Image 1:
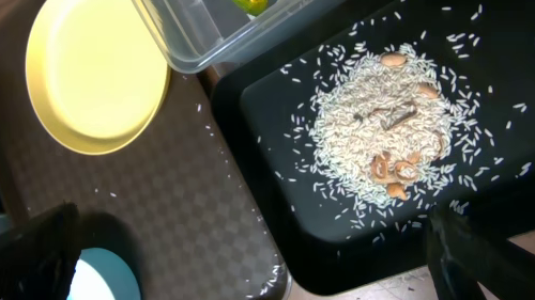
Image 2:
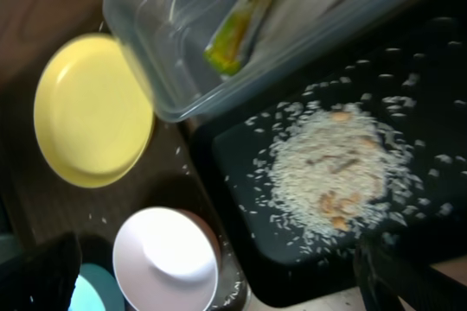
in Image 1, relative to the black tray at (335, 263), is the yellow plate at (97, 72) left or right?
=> left
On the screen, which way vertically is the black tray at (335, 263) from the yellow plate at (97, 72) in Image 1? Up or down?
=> down
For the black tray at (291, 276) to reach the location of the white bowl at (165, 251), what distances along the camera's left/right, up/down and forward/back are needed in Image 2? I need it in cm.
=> left: 13.6, up: 0.8, forward: 5.0
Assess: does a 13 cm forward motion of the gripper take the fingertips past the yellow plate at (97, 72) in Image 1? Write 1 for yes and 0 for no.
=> 0
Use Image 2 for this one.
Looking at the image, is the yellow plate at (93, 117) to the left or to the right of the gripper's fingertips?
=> left
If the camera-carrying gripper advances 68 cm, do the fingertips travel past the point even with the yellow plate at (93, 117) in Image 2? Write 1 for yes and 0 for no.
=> 1
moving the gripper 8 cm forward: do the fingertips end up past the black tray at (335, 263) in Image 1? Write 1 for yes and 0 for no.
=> 0
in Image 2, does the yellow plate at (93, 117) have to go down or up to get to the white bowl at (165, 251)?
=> down
